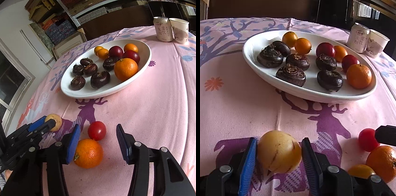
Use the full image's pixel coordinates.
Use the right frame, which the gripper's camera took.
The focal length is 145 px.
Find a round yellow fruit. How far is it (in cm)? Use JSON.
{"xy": [279, 154], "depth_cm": 10.9}
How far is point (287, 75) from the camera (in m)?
0.191
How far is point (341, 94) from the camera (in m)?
0.212
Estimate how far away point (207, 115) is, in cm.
16.7
